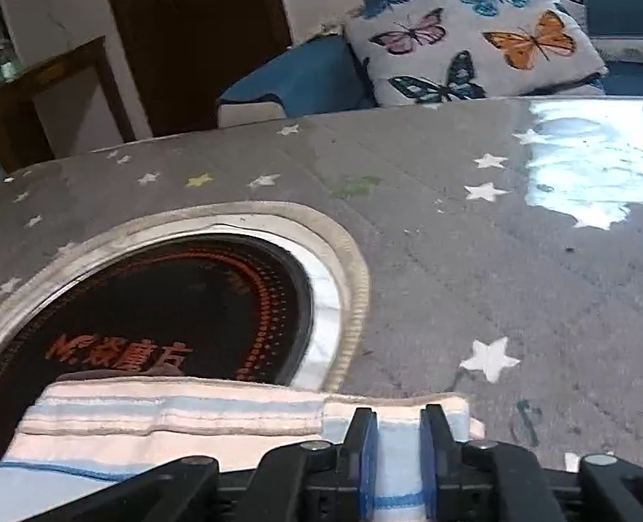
Out of point 32,112 and point 391,351, closest to the camera is point 391,351.
Between point 16,371 and point 201,408, the lens is nearest to point 201,408.
Of the two, point 41,176 and point 623,220, the farther is point 41,176.
From the look of it, point 39,266 is forty-three centimetres from the camera.
